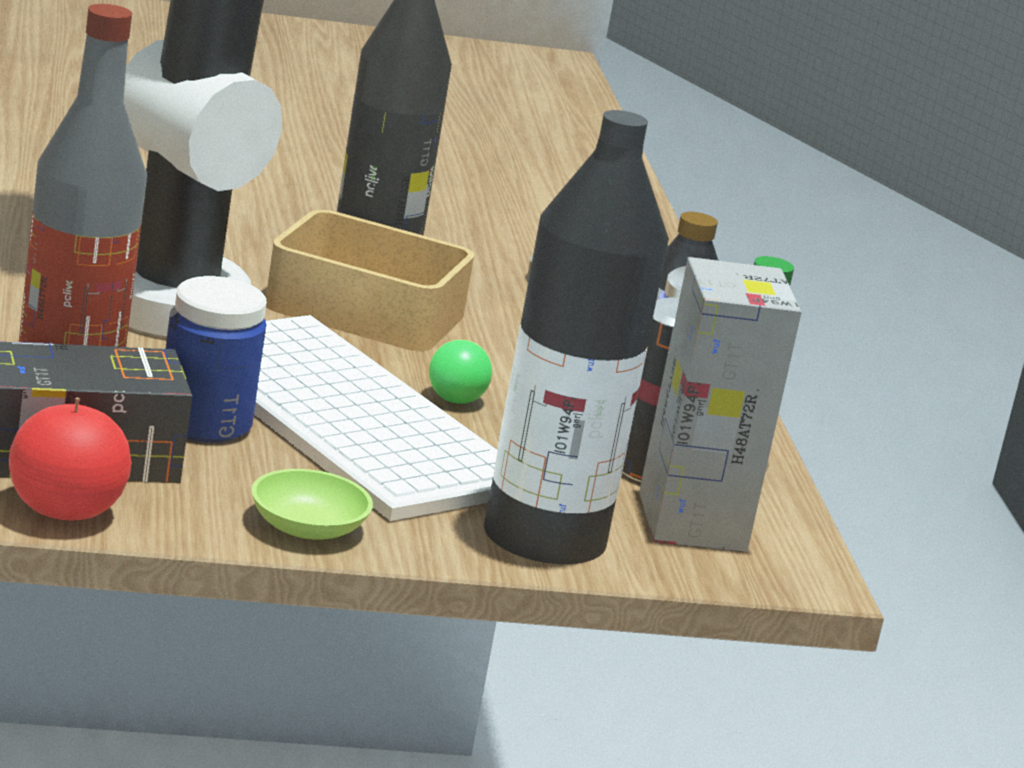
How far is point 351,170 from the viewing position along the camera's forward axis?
2.316 meters

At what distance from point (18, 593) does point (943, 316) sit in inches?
91.64

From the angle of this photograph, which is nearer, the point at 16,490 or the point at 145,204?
the point at 16,490

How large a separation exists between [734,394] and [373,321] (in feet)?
1.291

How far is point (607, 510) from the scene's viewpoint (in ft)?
6.324

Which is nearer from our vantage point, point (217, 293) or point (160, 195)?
point (217, 293)

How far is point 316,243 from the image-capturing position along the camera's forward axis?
232.5 cm

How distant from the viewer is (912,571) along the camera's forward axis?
4100 millimetres

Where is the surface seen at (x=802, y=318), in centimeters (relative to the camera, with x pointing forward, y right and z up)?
(496.7, 51.7, 11.7)

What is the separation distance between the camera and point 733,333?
6.287 feet

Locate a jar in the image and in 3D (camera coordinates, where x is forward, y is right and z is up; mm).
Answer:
(219, 353), at (1971, -207, 22)

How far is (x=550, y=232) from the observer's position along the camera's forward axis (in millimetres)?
1846

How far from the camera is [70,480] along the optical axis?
1.820m

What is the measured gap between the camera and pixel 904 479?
4.399m

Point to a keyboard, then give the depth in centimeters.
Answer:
[368, 424], 203.9 centimeters

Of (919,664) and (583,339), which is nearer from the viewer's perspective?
(583,339)

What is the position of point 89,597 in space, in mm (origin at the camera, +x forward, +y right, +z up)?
(3258, -493, -249)

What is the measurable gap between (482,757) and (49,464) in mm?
1675

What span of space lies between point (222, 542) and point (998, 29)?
12.572 ft
